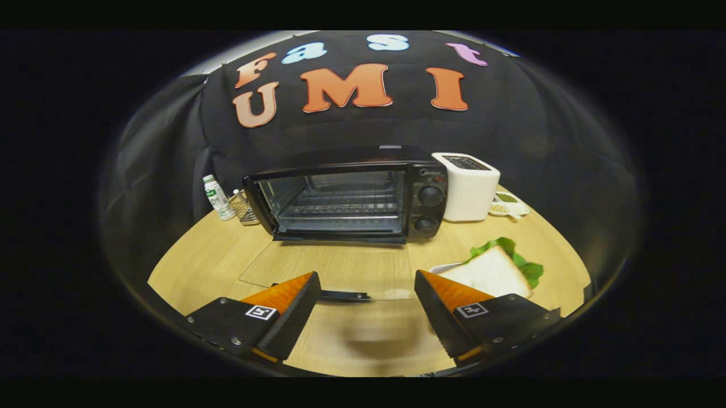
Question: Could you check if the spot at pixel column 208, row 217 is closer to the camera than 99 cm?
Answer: yes

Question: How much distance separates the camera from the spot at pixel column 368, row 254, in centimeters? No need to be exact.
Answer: 35 cm

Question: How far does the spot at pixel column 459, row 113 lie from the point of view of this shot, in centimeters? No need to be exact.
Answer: 63 cm

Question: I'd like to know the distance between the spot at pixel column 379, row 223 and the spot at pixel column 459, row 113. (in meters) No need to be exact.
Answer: 0.68 m

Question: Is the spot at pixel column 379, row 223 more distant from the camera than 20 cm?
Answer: yes

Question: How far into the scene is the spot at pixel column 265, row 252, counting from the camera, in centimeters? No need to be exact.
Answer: 35 cm

